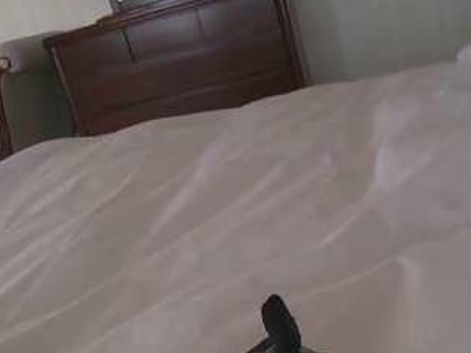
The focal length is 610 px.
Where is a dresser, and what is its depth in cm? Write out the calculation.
Position in the image: (212, 48)
Endpoints: (66, 91), (291, 28)
Size in the image = √((291 - 66)² + (91 - 28)²) = 234 px
True size ≈ 112.2 cm
Distance from the camera = focal length × true size / size in the image = 610 × 112.2 / 234 = 292.5 cm
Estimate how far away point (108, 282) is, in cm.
62.0
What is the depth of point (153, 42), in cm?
281.2
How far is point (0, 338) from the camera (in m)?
0.547
